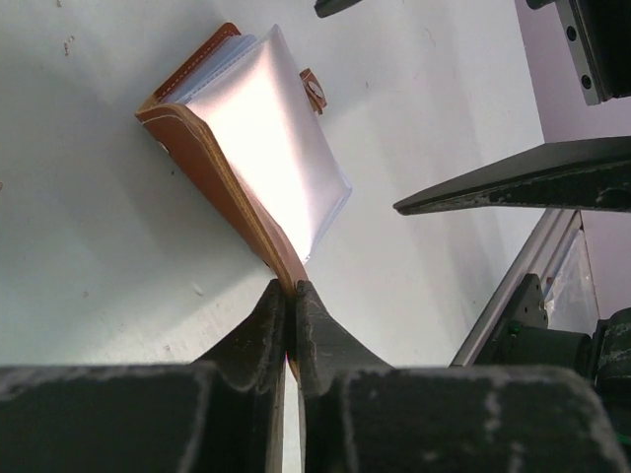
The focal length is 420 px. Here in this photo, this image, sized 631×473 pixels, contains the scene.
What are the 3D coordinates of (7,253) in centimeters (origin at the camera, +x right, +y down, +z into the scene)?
(-10.3, 0.6, 13.6)

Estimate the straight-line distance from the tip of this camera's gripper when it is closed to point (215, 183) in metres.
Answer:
0.059

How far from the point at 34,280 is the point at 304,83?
0.483 feet

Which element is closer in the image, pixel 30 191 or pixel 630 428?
pixel 30 191

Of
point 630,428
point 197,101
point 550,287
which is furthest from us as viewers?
point 550,287

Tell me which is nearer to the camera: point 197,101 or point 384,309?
point 197,101

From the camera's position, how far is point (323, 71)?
249 mm

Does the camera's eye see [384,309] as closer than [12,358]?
No

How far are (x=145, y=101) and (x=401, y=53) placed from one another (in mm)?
205

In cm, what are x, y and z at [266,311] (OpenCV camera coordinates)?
(-1.3, 1.9, 10.9)

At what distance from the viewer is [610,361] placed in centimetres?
32.0

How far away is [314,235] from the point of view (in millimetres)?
206

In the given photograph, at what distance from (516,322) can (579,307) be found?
25.1cm

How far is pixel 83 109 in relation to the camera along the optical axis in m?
0.154

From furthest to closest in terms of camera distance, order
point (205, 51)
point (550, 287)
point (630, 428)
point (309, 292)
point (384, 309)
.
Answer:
point (550, 287)
point (630, 428)
point (384, 309)
point (205, 51)
point (309, 292)

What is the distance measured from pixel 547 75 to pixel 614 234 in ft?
0.787

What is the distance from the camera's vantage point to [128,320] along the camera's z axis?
164 millimetres

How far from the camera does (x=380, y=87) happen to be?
11.31 inches

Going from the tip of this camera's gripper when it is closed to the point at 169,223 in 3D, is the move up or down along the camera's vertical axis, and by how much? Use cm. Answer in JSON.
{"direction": "up", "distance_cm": 2.4}

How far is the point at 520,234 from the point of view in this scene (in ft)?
1.495

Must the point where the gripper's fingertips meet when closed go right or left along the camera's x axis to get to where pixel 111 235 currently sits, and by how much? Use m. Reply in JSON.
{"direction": "left", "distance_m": 0.070}

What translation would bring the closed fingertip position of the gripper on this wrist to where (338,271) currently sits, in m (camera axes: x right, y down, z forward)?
(0.022, 0.003, 0.104)

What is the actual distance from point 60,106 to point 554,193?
175 millimetres

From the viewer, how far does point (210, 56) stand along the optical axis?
18.4 centimetres

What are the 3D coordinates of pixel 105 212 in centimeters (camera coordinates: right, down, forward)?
(-8.1, -0.9, 15.9)

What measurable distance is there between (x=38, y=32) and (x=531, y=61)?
1.875ft

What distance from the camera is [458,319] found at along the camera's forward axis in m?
0.355
